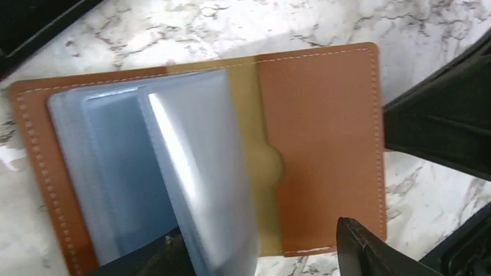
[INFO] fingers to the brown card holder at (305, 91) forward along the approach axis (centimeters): 5.8
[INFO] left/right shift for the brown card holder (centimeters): right by 1.7
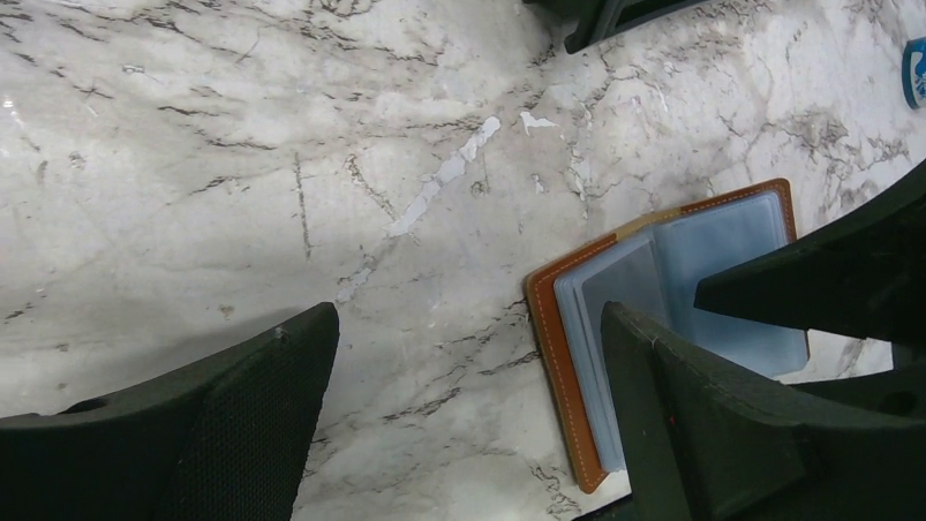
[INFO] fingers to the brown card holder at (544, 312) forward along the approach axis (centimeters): 2.9
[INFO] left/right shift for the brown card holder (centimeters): right by 2.8
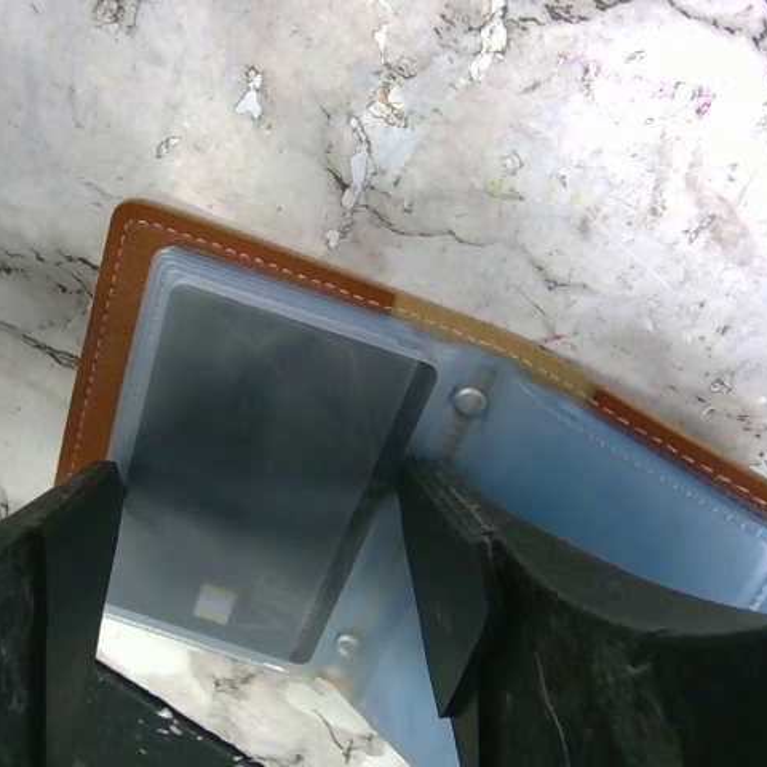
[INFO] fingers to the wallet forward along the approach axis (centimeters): 1.2
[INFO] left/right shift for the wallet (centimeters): right by 0.3
